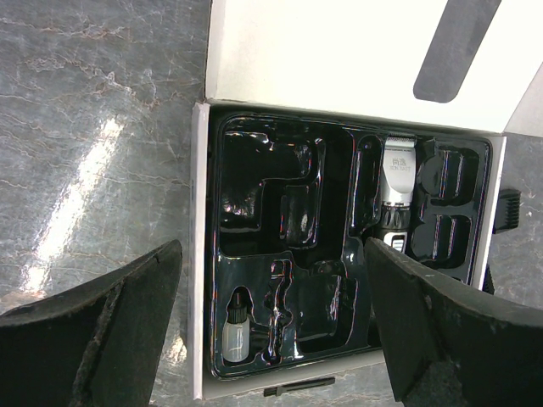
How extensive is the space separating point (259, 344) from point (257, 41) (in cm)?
20.9

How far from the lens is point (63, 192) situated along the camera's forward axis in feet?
0.769

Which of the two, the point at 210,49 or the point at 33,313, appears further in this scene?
the point at 210,49

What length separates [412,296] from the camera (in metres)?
0.096

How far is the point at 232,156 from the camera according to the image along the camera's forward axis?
0.262m

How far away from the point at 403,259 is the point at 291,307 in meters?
0.159

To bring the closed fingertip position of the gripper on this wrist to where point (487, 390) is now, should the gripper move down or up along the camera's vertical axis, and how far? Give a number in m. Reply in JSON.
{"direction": "down", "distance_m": 0.019}

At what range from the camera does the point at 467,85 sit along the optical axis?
256 mm

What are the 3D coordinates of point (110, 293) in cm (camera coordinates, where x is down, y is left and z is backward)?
(2.3, 4.3, -8.6)

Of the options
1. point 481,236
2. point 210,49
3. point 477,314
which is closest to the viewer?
point 477,314

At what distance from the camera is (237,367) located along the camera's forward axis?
247 millimetres

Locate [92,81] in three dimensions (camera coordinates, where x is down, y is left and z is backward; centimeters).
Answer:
(-8.5, 12.7, -22.9)

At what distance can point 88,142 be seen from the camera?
234mm

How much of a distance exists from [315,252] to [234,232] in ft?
0.230

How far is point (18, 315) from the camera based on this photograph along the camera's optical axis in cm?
6.9

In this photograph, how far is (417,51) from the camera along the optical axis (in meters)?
0.225

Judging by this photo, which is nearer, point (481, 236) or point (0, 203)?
point (0, 203)

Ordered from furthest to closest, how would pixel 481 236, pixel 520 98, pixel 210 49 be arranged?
1. pixel 481 236
2. pixel 520 98
3. pixel 210 49

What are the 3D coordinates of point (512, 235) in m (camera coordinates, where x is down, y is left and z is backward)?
(0.039, -0.299, -0.417)

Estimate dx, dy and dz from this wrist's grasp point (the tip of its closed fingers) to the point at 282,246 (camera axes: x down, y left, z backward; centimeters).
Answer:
(1.7, -0.7, -13.3)

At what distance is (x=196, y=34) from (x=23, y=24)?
0.109 metres

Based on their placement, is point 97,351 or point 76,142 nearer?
point 97,351

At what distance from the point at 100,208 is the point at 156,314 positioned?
0.519 feet

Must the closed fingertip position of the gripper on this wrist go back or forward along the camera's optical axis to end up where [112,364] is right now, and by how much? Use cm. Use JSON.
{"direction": "back", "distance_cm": 6.3}

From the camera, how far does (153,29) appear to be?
23.6 cm

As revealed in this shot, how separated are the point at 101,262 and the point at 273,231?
0.136 m

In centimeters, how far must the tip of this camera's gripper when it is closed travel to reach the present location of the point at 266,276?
10.1
